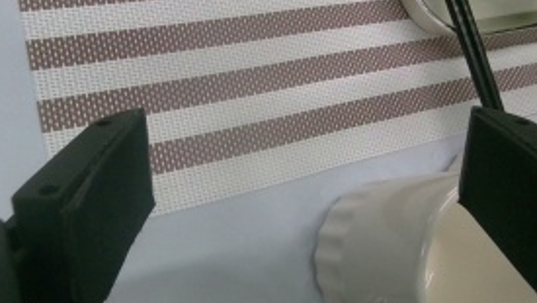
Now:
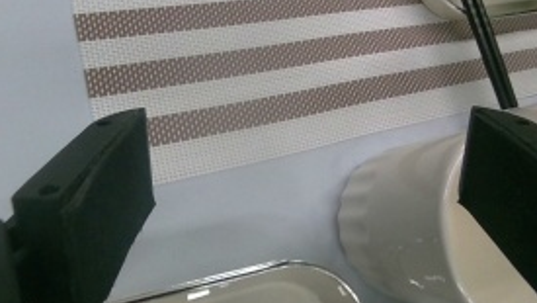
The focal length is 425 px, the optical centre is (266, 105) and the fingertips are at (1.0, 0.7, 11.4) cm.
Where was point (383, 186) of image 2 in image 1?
[362, 227]
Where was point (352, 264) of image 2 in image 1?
out of view
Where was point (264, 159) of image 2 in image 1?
[237, 194]
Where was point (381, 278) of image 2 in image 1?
out of view
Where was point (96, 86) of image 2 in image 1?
[50, 120]
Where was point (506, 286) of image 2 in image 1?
out of view
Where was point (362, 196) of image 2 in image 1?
[338, 237]
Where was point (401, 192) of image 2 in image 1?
[380, 234]
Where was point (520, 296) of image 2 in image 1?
out of view
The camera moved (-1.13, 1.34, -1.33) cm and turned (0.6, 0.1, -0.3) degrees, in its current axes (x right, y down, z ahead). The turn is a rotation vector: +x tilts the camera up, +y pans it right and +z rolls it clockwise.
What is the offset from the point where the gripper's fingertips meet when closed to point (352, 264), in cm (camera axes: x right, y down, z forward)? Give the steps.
In image 1: out of view, so can't triangulate
Depth: about 17.1 cm
Right of the camera = (x - centre x) * depth / focal length = (352 - 266) * 17.1 / 425 = 3.5 cm
Down from the camera = (y - centre y) * depth / focal length = (264 - 105) * 17.1 / 425 = 6.4 cm
Offset = (right, down, depth) - fingertips = (3.5, 6.4, 17.1) - (1.0, 0.7, 11.4) = (2.5, 5.7, 5.7) cm
Between the fingers? no
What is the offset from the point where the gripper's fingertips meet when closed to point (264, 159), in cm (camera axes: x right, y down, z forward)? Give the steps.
In image 1: (237, 194)
Lens distortion: small
Corrected for the turn = (237, 194) rotated by (-0.6, -0.1, 0.3) degrees = (236, 199)
Disparity in y = 199 - 159 = 40 px
Pixels from centre = 199 - 105 = 94 px
Depth = (focal length * move down - pixels from centre * move ahead) / disparity = (425 * 1.34 - 94 * (-1.33)) / 40 = (569.5 - (-125.02)) / 40 = 694.52 / 40 = 17.4 cm
Right of the camera = (x - centre x) * depth / focal length = (264 - 266) * 17.4 / 425 = -0.1 cm
Down from the camera = (y - centre y) * depth / focal length = (159 - 105) * 17.4 / 425 = 2.2 cm
Offset = (right, down, depth) - fingertips = (-0.1, 2.2, 17.4) - (1.0, 0.7, 11.4) = (-1.1, 1.5, 6.0) cm
Between the fingers? no
